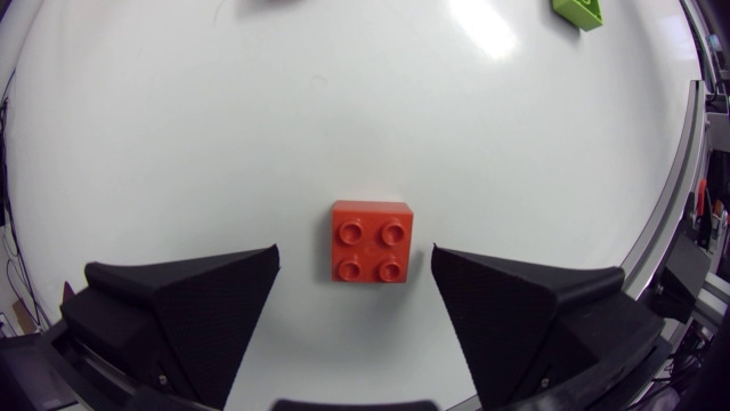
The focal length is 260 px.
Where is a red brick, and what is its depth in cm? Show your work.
Position in the image: (373, 241)
Edges: (332, 240), (410, 243)
Size in the image = √((410 - 332)² + (243 - 240)²) = 78 px
Physical size ≈ 3.1 cm
Depth = focal length · physical size / size in the image = 260 · 3.1 / 78 = 10.3 cm
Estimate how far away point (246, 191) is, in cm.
11.8
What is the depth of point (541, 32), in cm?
10.1
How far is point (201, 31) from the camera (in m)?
0.10
